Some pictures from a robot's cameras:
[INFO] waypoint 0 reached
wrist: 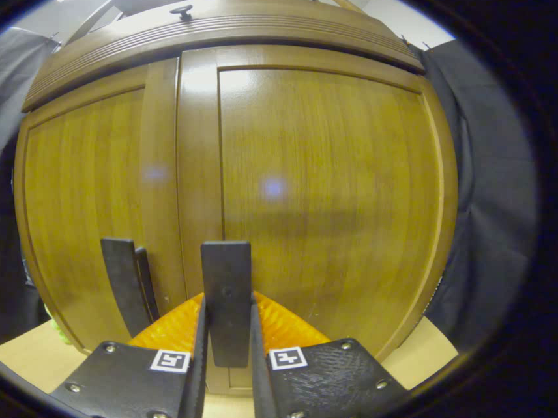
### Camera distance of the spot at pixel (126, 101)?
12.0 centimeters

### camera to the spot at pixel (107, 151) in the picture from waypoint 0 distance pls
12.4 centimeters

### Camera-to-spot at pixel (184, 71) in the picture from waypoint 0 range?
12.2 centimeters

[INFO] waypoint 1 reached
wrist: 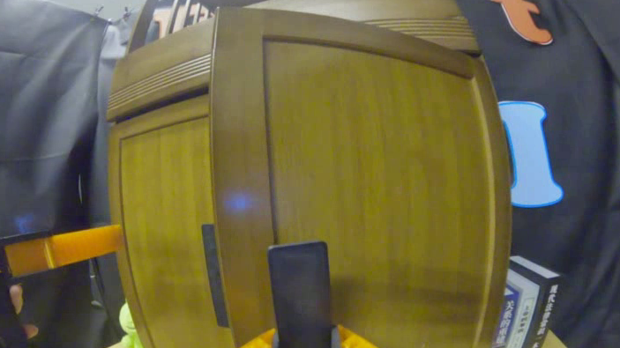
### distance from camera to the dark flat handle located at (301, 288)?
11.5 centimeters

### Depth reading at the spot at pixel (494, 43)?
59.8 centimeters

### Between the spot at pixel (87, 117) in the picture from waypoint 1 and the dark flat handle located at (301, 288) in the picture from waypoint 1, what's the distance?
96.4 centimeters

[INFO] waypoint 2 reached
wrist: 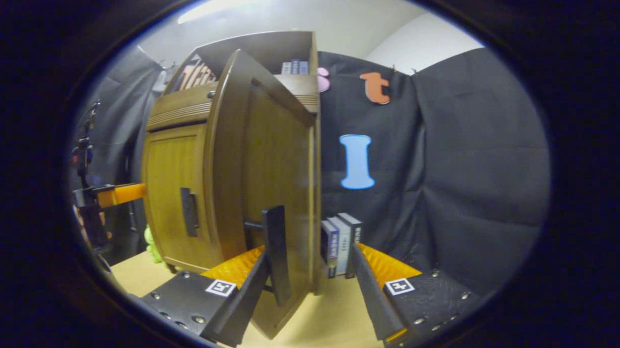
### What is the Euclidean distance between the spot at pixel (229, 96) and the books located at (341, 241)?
52.7 centimeters

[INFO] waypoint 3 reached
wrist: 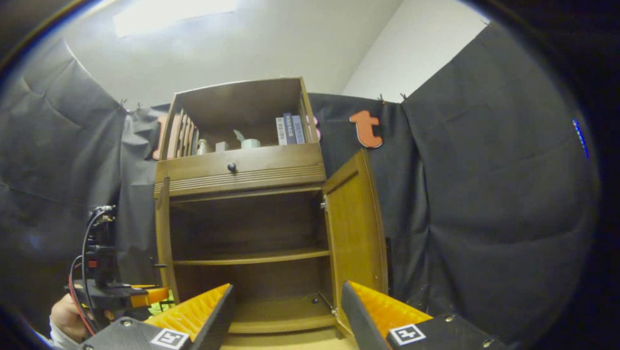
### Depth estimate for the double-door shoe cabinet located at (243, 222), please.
85.8 centimeters

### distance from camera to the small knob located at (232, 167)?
56.1 centimeters

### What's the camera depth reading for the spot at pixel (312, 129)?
71.8 centimeters

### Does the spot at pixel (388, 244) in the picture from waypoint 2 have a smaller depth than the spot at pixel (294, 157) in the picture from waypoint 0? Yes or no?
No

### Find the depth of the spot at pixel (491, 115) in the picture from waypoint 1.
20.9 centimeters

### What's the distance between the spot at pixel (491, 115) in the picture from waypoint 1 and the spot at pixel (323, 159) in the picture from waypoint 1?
17.1 centimeters

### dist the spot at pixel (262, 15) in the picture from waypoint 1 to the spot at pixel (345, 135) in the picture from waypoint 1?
10.4 centimeters

